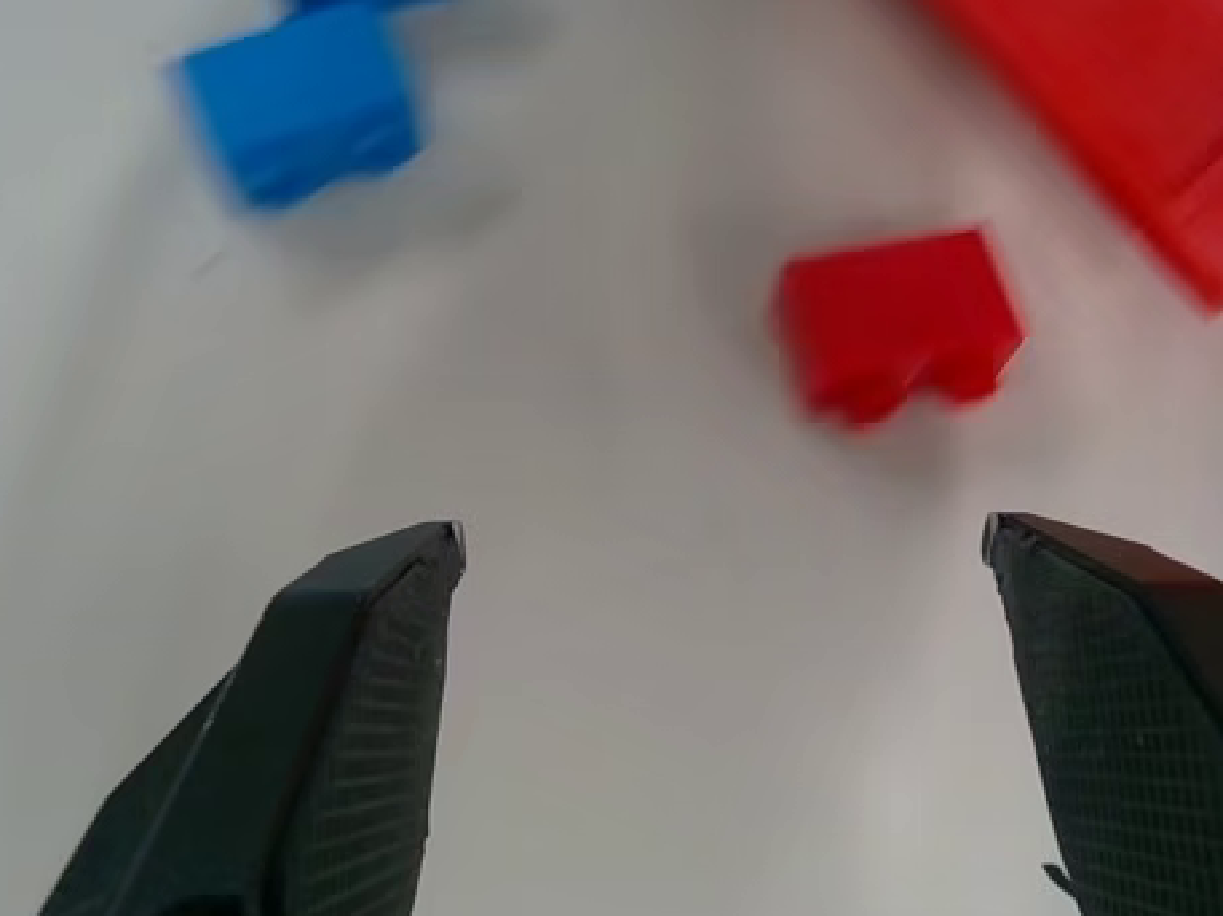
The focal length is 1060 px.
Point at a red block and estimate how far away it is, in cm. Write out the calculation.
Location: (900, 322)
Opposite edges: (883, 242), (916, 396)
Size in pixels = √((916 − 883)² + (396 − 242)²) = 157 px
True size ≈ 2.4 cm
Distance from the camera = focal length × true size ÷ size in pixels = 1060 × 2.4 ÷ 157 = 16.2 cm
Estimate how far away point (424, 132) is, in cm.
18.2
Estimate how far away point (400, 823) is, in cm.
7.8
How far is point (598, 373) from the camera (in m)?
0.167
